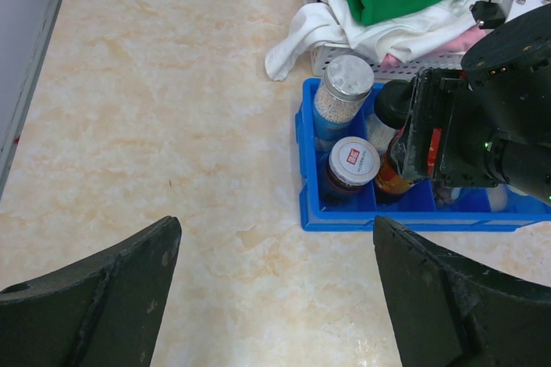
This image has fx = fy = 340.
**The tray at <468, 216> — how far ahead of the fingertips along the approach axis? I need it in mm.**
154

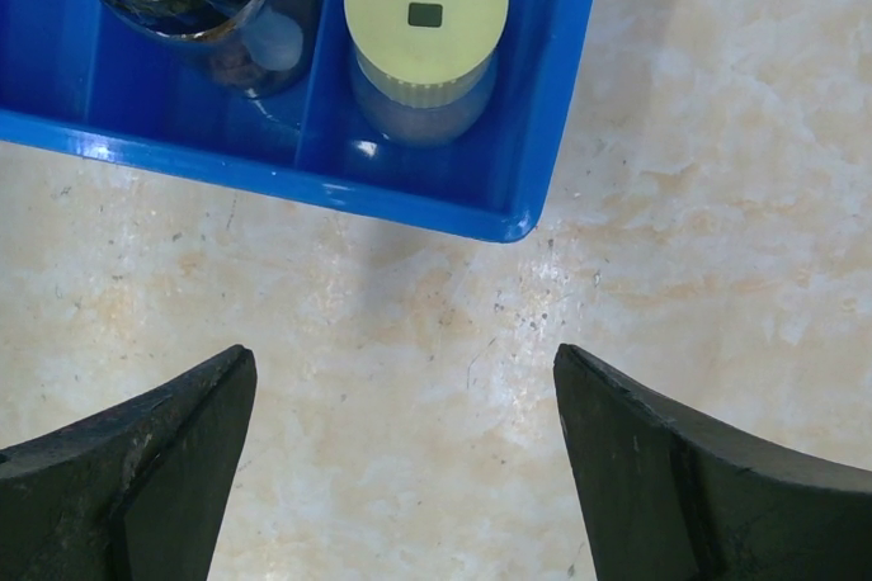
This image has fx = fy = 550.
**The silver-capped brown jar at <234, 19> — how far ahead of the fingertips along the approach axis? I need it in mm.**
96

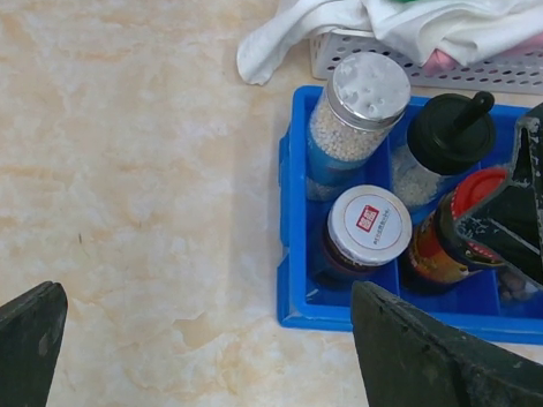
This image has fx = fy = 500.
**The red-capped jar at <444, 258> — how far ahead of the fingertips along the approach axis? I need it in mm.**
147

